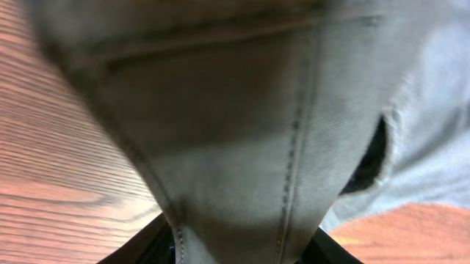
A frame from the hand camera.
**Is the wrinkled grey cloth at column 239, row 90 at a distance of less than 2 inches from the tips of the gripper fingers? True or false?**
False

